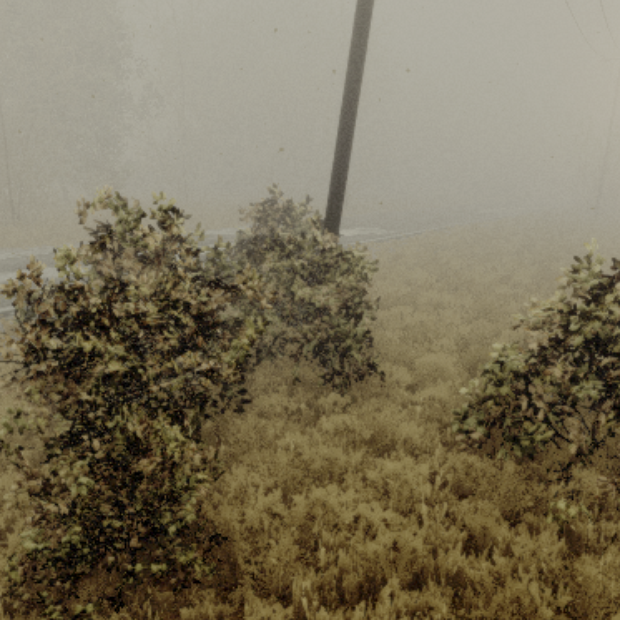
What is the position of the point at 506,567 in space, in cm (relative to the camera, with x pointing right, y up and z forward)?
(178, -233, 443)

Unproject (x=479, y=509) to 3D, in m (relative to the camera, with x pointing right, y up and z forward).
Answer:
(1.81, -2.12, 5.29)

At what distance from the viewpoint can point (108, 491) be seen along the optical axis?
3986mm

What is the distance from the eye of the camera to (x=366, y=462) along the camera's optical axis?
6.45 m

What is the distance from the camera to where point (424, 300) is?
13.4 meters

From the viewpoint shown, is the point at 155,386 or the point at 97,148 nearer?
the point at 155,386

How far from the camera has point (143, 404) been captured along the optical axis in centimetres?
429

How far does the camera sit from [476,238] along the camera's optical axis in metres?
24.3

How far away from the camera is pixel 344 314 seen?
845 cm

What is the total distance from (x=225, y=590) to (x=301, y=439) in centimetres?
220

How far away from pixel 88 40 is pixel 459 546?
114 ft

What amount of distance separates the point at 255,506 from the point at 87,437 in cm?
198

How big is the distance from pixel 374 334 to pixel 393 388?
1.69 m

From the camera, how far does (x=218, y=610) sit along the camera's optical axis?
14.6 ft

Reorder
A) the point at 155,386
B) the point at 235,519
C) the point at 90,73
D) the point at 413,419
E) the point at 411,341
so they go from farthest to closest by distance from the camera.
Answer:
the point at 90,73 → the point at 411,341 → the point at 413,419 → the point at 235,519 → the point at 155,386

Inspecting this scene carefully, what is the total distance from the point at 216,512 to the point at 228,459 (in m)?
1.67

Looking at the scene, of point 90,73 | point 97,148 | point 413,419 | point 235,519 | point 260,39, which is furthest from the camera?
point 260,39

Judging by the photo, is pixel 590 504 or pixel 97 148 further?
pixel 97 148

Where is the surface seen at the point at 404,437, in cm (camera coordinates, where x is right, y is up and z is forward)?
(127, -169, 675)

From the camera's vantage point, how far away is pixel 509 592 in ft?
12.1

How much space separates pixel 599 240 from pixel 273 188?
784 inches
